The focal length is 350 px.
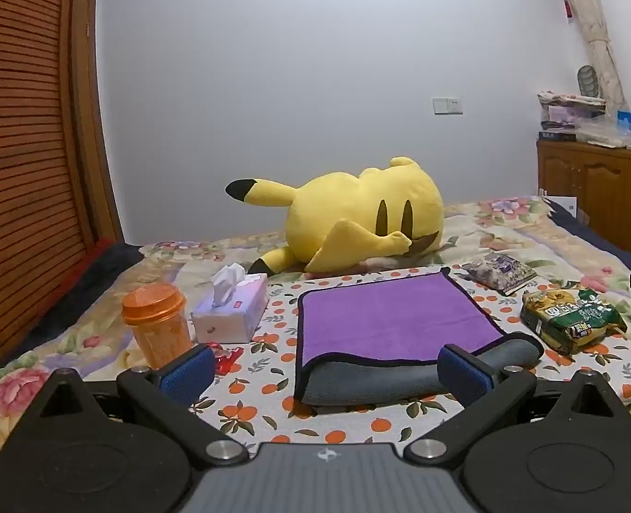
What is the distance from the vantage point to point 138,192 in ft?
6.079

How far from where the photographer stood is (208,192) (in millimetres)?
1861

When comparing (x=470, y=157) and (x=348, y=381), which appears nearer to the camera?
(x=348, y=381)

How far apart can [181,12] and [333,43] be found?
35.76 inches

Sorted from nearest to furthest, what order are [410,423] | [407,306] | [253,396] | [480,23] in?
[410,423] < [253,396] < [407,306] < [480,23]

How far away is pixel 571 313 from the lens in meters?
0.385

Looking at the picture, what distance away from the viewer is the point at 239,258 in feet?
3.241

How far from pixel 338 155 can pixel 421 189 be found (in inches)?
43.34

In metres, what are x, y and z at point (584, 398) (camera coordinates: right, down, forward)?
(0.076, 0.040, 0.070)

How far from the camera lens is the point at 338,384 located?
0.353m

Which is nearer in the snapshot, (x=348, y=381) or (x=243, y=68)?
(x=348, y=381)

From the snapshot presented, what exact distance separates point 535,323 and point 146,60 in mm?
2154

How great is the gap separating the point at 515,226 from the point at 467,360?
1.035m

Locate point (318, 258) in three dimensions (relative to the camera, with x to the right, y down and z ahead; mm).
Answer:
(8, 4, 760)

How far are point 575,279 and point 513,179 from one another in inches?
58.74

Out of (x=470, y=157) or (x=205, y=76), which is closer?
(x=205, y=76)

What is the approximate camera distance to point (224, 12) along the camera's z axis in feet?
5.026

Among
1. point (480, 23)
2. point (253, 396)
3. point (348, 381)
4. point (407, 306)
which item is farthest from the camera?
point (480, 23)

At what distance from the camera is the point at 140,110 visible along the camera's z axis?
1699 mm

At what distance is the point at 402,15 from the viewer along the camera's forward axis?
60.67 inches

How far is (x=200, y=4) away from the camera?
59.32 inches

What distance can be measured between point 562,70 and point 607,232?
115.0 centimetres

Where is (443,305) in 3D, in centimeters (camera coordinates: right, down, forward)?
(21.4, 8.0, 54.6)
